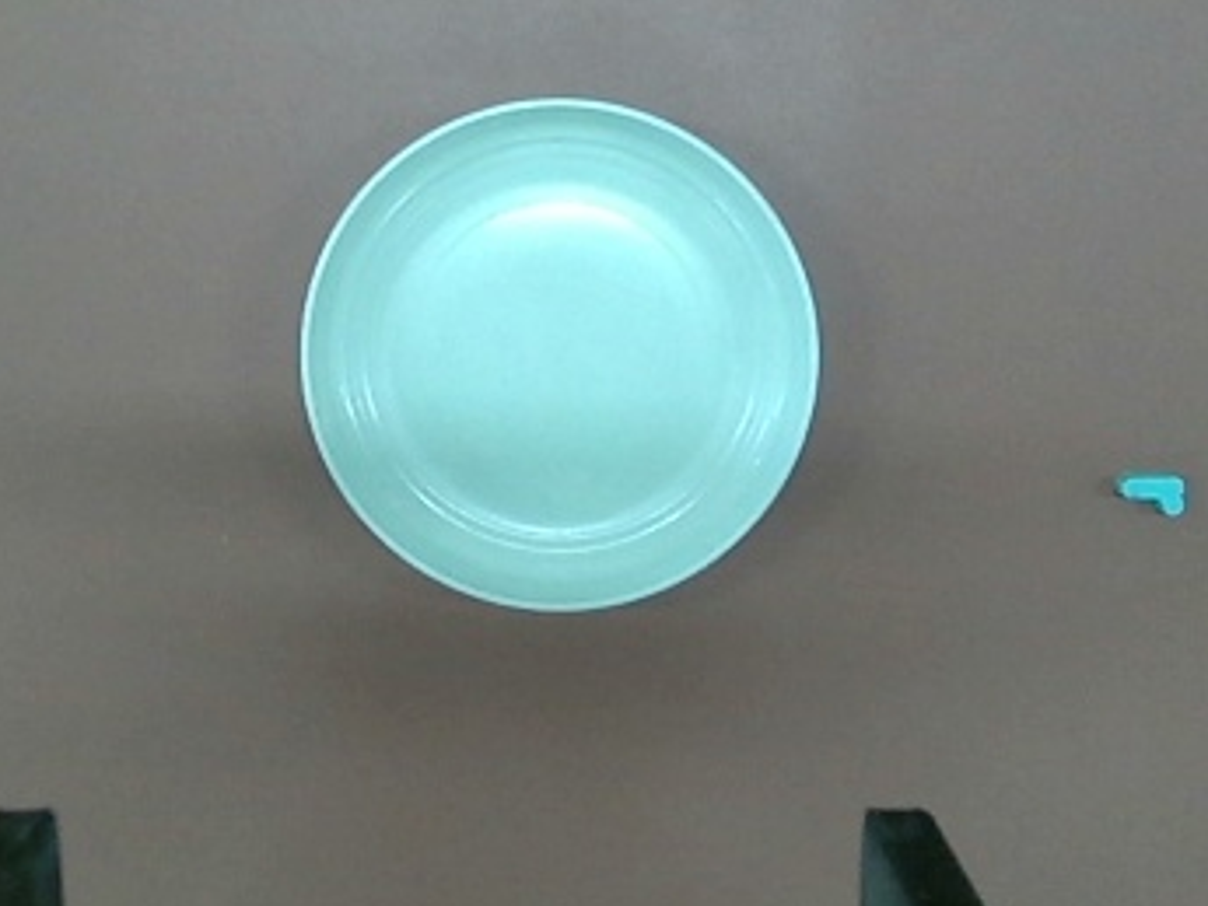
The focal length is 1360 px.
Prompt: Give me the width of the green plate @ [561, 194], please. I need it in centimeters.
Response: Probably around 19.8 centimeters.

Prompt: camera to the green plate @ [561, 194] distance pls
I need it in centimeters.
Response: 53.2 centimeters from the camera.

